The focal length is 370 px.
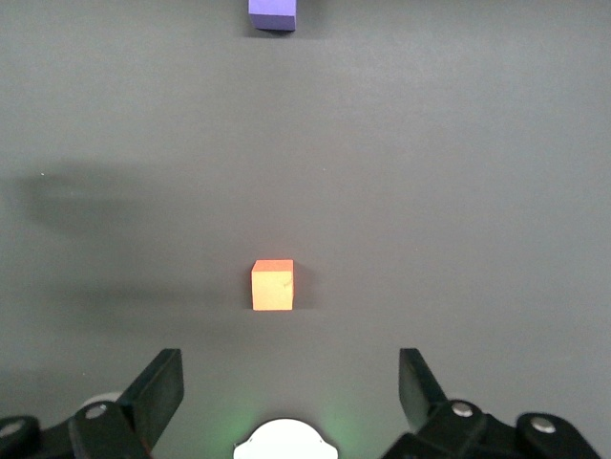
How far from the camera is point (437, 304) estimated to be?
629mm

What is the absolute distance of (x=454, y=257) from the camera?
0.613 meters

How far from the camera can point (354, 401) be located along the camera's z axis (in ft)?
2.178

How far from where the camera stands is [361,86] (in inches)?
21.95

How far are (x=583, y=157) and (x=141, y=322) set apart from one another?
2.543 feet

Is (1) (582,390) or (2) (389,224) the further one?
(1) (582,390)

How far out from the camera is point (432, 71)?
554 millimetres

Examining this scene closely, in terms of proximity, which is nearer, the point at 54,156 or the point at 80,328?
the point at 54,156

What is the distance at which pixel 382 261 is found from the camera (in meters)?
0.613

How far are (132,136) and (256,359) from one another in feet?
1.376

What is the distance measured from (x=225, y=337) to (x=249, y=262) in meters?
0.141

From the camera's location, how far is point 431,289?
623mm

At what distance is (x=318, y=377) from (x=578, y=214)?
1.689ft

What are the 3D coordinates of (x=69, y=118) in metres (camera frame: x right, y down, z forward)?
(-0.366, -0.173, 0.561)

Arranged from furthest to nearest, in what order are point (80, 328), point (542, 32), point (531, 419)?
point (80, 328)
point (542, 32)
point (531, 419)

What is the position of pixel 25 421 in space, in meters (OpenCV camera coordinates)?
(-0.078, 0.052, 0.101)

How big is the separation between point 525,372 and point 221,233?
588mm

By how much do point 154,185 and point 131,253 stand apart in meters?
0.121

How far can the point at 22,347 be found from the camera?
63.6 centimetres

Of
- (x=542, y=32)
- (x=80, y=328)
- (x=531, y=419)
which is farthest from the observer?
(x=80, y=328)

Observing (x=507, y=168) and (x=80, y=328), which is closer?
(x=507, y=168)

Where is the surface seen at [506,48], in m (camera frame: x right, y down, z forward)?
(0.298, -0.274, 0.548)

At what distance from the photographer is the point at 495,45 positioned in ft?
1.797
